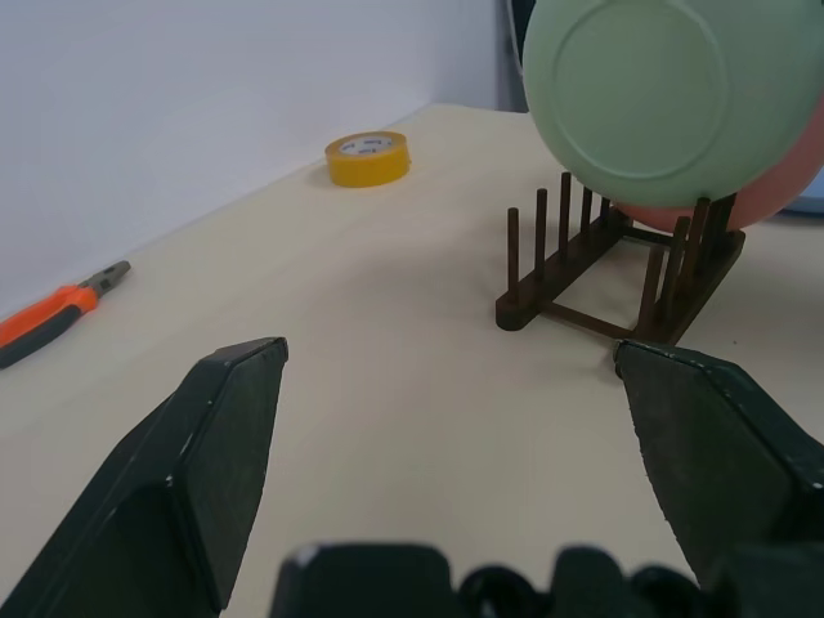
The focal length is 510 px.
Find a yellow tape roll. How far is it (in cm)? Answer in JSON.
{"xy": [367, 157], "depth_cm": 60.8}
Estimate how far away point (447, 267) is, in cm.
44.6
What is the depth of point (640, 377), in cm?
9.6
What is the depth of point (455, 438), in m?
0.294
